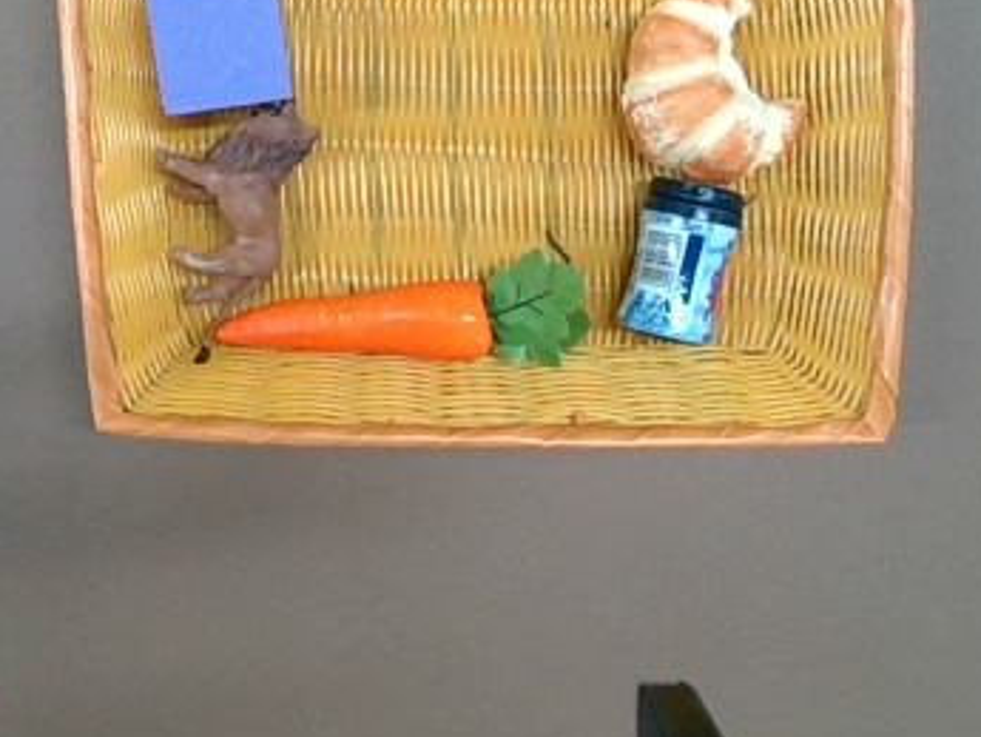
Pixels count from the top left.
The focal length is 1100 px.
Measure the sideways offset of the yellow basket near x=78, y=129 from the jaws. I need it in centimetres. Just the number. Count right as positive.
-13.0
How far must I push the gripper forward so the fingertips line up with the yellow basket near x=78, y=129, in centimetres? Just the number.
36.0
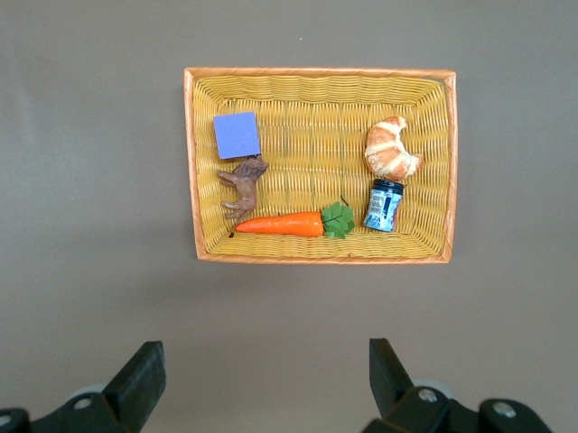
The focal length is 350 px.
Measure the sideways offset of the yellow basket near x=315, y=76 from the jaws. I need it in centimetres. Just the number. Use signs: + is right.
4.9
How far must I push the gripper forward so the fingertips line up with the yellow basket near x=315, y=76, in centimetres? Just the number.
35.8
